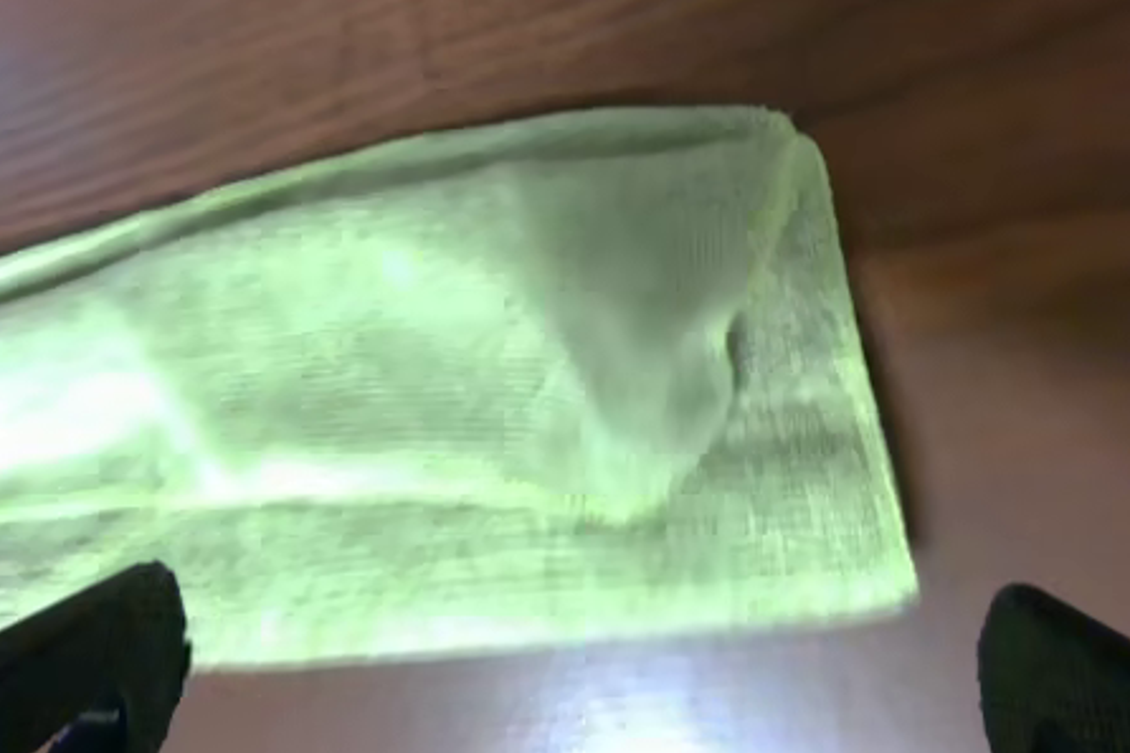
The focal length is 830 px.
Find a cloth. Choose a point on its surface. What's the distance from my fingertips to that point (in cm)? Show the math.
Where the fingertips would meet: at (576, 640), depth ≈ 9.5 cm
Cloth: at (437, 384), depth ≈ 17.7 cm
Forward = object depth - fingertip depth = 17.7 - 9.5 = 8.2 cm
Right of the fingertips ≈ -3.0 cm
Down from the fingertips ≈ -2.5 cm
Straight-line distance = sqrt(forward^2 + right^2 + down^2) = sqrt(8.2^2 + (-3.0)^2 + (-2.5)^2) = 9.1 cm
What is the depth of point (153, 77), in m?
0.225
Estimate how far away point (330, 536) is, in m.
0.196
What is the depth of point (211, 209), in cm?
21.5
